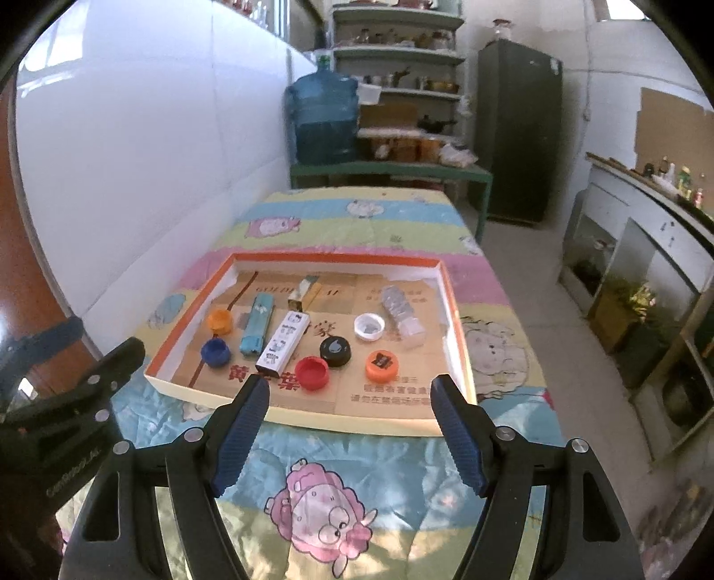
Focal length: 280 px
Input: What's the distance from my viewpoint to point (504, 275) (inches)? Just the number.
Output: 51.5
Input: How far back from the lens is the tray at (460, 330) (inches)? Just the number.
Output: 9.6
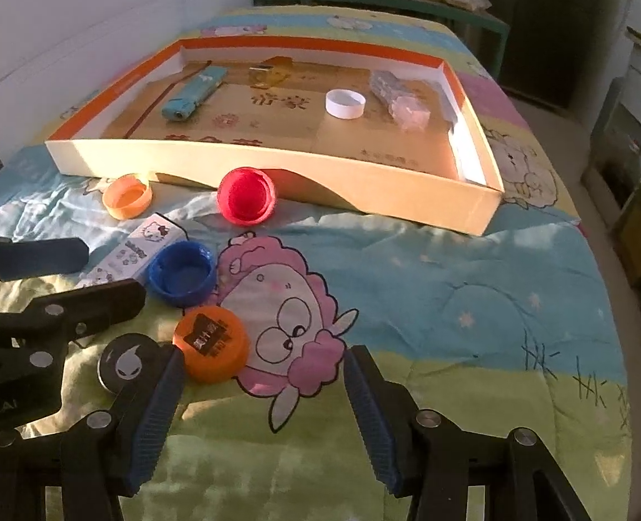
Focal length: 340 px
Input: What's the distance from my viewpoint to the shallow cardboard tray at (329, 183) (inches)? Just the number.
Output: 6.9
Input: How far back from the lens is the blue cap at (182, 274) (inches)? Just the number.
Output: 5.9
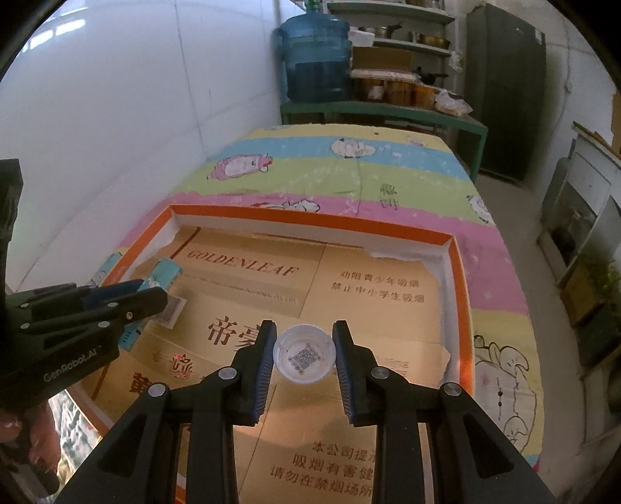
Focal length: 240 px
Input: What's the distance from my viewpoint to the teal box at (165, 273) (inches)? Just the number.
Output: 6.4
Input: How far back from the lens is point (259, 275) (inches)? Just the number.
Output: 7.8
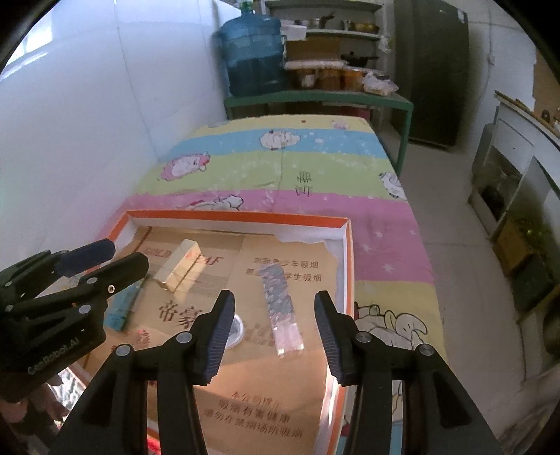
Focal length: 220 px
Input: What's the distance from my viewpoint to the speckled tube at (281, 308) (inches)? Just the number.
Output: 6.3
Input: How far back from the lens is the gold box at (182, 265) (inches)? Just the number.
Output: 8.0
